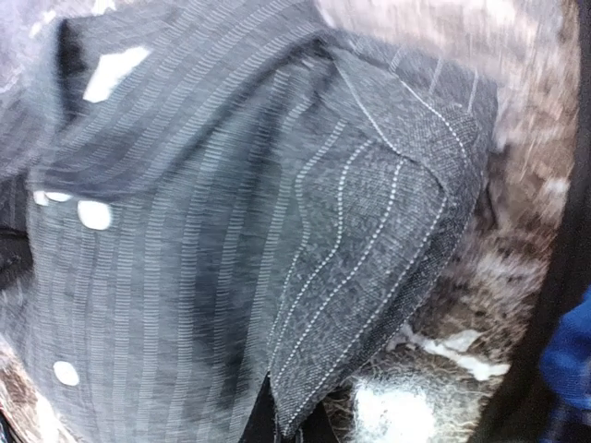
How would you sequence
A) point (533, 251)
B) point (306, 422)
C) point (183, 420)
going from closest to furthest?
1. point (306, 422)
2. point (533, 251)
3. point (183, 420)

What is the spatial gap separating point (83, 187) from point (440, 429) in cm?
18.9

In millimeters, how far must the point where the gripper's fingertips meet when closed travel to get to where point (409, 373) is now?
47

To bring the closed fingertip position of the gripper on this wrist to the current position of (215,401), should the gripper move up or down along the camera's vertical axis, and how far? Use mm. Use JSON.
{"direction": "down", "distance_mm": 21}

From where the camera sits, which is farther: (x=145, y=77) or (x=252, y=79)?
(x=145, y=77)

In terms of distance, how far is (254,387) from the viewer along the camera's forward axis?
11.5 centimetres

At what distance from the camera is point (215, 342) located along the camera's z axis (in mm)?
113

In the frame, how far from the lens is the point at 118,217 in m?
0.118

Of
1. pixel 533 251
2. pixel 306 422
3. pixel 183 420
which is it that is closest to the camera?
pixel 306 422

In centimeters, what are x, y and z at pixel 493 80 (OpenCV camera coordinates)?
(7.7, -5.3, 9.2)

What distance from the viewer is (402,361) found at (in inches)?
4.15

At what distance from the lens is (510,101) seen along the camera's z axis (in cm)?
9.1

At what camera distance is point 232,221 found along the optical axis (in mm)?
113

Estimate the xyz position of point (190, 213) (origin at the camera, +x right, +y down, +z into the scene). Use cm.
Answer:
(-3.5, -0.3, 11.2)

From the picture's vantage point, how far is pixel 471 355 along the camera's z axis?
9.7cm

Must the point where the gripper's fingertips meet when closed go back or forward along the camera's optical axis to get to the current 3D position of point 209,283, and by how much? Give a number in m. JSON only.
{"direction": "forward", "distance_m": 0.019}

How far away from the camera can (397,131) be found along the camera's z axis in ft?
0.287

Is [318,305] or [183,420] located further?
[183,420]

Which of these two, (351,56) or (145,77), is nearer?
(351,56)

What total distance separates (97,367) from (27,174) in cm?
12.8

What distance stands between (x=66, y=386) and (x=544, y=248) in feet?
0.736

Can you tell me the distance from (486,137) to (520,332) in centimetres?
7.3

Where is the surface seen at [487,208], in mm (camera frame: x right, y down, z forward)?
(70, -5, 95)

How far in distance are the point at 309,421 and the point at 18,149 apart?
0.752ft

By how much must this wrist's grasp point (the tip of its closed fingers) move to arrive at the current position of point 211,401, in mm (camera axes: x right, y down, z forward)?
(-31, 20, 18)

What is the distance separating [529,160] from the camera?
89mm
